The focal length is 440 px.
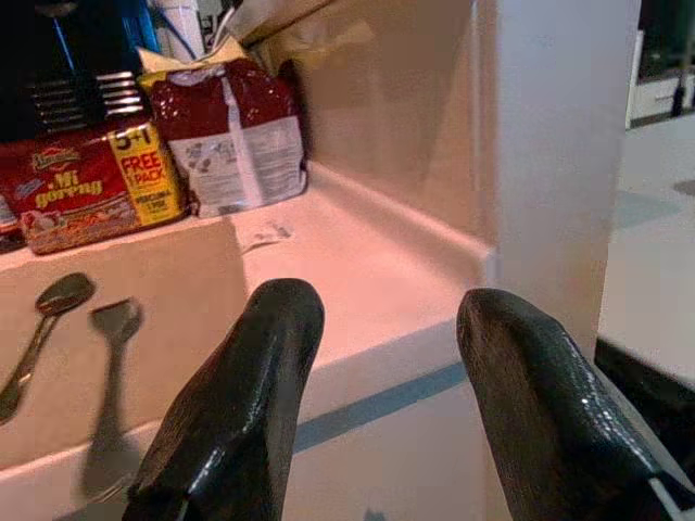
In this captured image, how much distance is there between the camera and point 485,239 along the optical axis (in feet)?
0.930

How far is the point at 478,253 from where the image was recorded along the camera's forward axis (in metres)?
0.288

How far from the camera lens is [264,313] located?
8.3cm

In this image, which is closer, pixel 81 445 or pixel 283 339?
pixel 283 339

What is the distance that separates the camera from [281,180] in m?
0.554

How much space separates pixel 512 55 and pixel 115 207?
455mm

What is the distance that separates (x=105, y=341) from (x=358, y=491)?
0.672 ft

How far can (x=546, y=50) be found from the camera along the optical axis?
0.234m

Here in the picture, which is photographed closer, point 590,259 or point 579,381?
point 579,381

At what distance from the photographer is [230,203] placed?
0.538 meters

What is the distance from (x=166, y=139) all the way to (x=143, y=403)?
361mm

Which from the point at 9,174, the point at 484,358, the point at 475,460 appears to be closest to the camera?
the point at 484,358

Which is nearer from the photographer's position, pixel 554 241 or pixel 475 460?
pixel 554 241

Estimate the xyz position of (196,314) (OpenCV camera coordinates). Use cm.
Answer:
(-11.1, 3.9, 31.7)

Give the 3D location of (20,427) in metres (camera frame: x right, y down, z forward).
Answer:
(-0.175, 0.089, 0.233)

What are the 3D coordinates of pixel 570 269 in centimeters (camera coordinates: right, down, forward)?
(15.1, 0.7, 30.3)

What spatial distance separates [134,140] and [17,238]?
200 mm

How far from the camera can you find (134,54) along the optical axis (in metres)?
0.622

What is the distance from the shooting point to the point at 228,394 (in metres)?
0.063

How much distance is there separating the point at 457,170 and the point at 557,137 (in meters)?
0.062

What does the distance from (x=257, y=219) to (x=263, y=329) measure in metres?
0.430

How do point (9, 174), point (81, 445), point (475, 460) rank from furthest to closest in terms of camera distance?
1. point (9, 174)
2. point (475, 460)
3. point (81, 445)

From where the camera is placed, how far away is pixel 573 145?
26.5cm
